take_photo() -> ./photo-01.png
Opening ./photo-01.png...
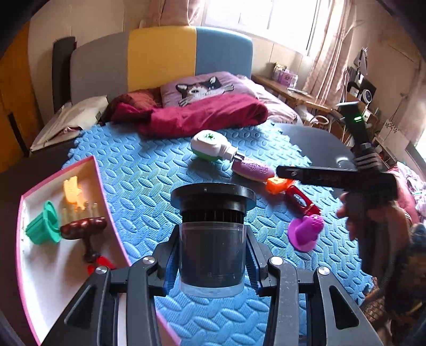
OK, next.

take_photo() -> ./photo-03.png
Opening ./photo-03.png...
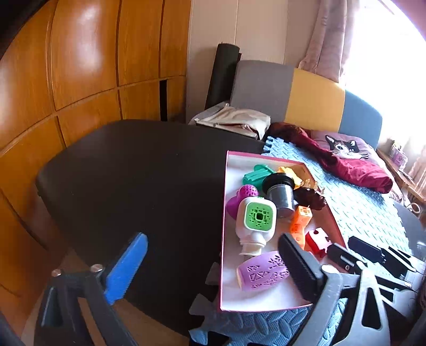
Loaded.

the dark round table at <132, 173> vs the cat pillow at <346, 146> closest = the dark round table
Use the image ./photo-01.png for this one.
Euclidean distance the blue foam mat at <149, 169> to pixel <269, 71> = 1.45 m
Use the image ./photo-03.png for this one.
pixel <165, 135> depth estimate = 0.51 m
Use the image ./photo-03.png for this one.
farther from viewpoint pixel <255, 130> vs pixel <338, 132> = pixel <338, 132>
